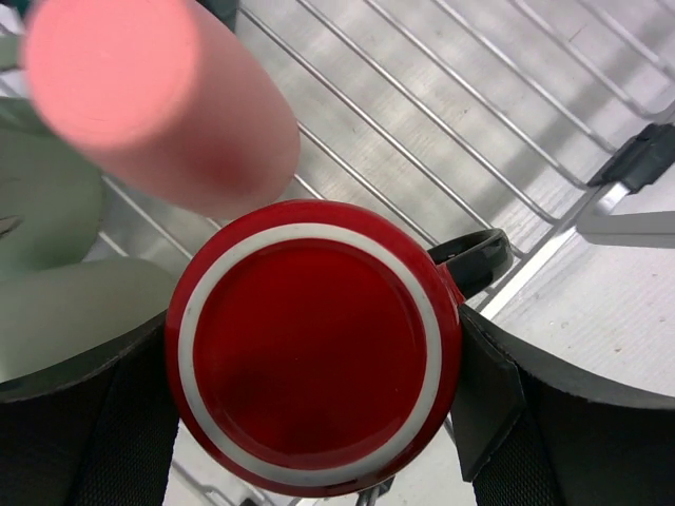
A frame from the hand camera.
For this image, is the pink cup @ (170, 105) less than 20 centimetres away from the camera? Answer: Yes
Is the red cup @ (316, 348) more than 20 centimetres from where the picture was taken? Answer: No
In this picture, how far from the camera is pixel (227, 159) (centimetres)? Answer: 13.8 centimetres
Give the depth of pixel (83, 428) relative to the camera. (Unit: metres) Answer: 0.080 metres
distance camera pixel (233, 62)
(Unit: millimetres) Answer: 122 millimetres
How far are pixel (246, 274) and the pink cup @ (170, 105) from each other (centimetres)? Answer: 5.0 centimetres
